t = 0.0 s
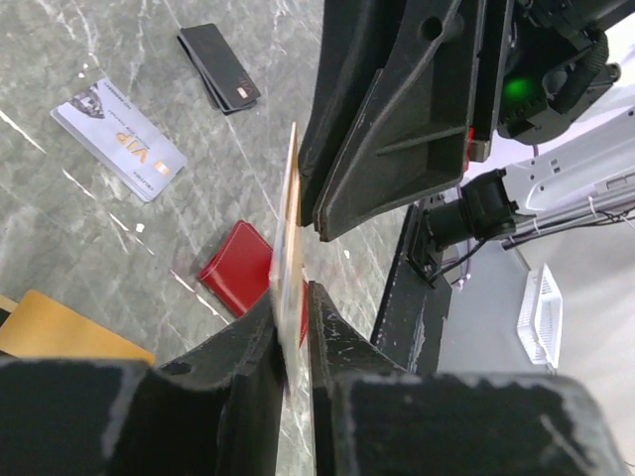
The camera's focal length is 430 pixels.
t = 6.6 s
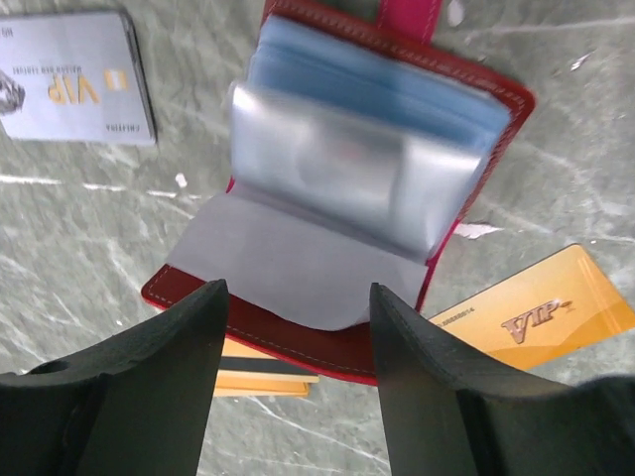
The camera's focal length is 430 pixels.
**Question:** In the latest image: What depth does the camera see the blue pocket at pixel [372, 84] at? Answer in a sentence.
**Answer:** The depth is 6.1 in.

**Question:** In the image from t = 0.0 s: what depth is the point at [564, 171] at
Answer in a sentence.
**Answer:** I'd estimate 19.6 in.

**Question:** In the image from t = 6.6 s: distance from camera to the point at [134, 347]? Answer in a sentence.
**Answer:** That's 3.4 in.

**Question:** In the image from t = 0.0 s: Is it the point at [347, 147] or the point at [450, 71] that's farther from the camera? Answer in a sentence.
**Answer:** The point at [450, 71] is farther.

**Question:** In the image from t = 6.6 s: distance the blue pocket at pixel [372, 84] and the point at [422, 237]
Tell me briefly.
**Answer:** Straight line: 2.6 in.

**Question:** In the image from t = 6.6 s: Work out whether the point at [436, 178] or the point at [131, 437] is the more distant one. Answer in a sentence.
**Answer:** The point at [436, 178] is more distant.

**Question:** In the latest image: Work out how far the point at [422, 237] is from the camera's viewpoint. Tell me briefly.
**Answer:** Looks like 7.1 in.

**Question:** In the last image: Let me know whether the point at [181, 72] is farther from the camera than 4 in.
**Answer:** Yes

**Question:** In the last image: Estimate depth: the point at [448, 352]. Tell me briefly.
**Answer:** Looks like 3.4 in.

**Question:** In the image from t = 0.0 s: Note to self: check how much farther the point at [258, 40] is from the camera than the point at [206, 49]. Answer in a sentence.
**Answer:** Depth difference is 3.3 in.

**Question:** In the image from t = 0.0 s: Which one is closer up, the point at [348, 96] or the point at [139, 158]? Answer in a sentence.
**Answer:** The nearer one is the point at [348, 96].

